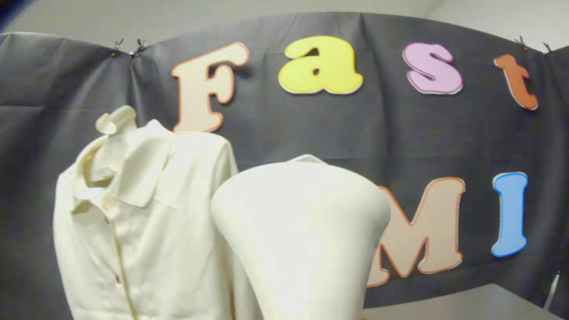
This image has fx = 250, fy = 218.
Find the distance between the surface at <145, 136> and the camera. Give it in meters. The camera is 0.333m from the surface at <145, 136>.
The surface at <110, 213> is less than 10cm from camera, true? No
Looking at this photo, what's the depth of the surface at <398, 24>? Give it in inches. Maybe 27.1in.
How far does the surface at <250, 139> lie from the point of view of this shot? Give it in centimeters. The surface at <250, 139> sits about 68.4cm away.
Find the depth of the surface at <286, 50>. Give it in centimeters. About 72.2cm.
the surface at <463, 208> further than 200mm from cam Yes
